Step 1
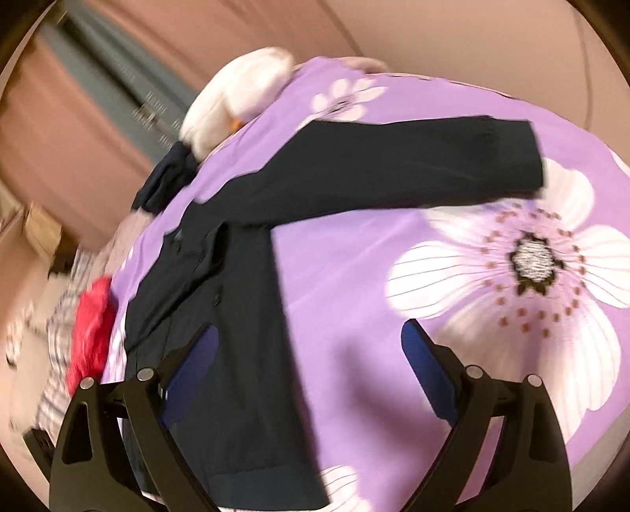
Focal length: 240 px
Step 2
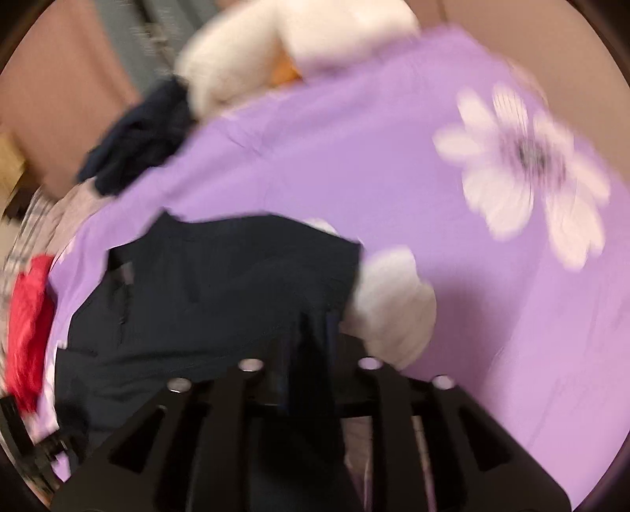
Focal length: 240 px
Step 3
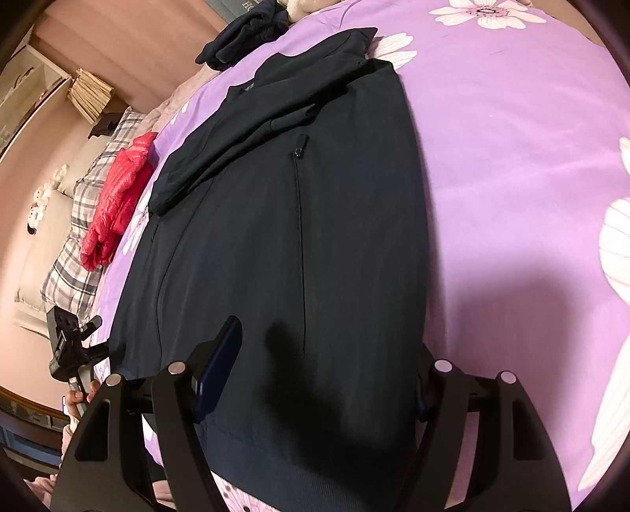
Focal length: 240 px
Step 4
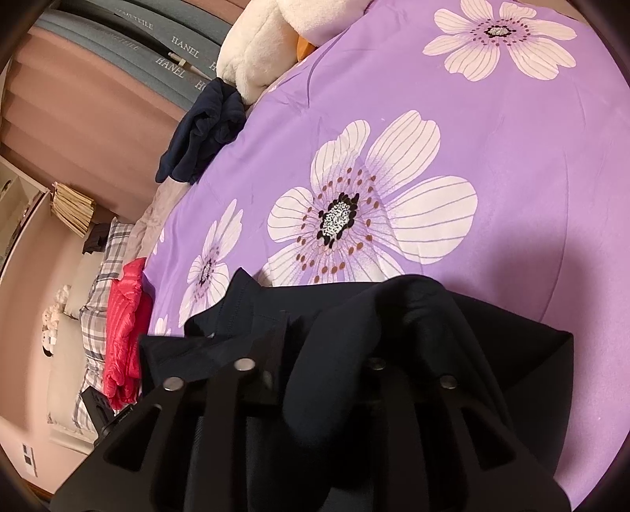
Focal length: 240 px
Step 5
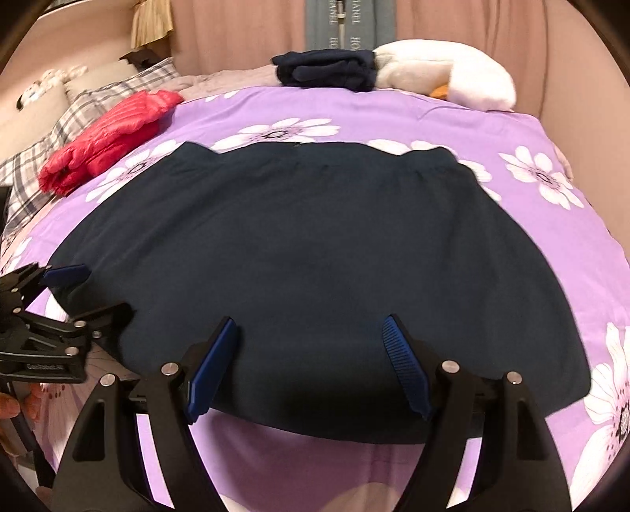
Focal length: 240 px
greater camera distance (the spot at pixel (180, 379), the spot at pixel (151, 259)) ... The spot at pixel (151, 259).
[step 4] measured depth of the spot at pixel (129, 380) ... 22.3 inches.
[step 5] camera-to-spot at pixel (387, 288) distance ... 6.0 inches.
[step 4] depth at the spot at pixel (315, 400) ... 2.6 inches.
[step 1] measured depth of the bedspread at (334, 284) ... 8.9 inches.
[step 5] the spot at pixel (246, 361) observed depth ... 4.6 inches.
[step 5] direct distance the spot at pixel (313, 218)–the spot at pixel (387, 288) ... 3.5 inches.
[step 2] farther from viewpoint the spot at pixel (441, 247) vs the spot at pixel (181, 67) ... The spot at pixel (181, 67).
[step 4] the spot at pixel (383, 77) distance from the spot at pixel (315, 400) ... 13.8 inches.
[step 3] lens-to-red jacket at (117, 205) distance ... 24.8 inches.
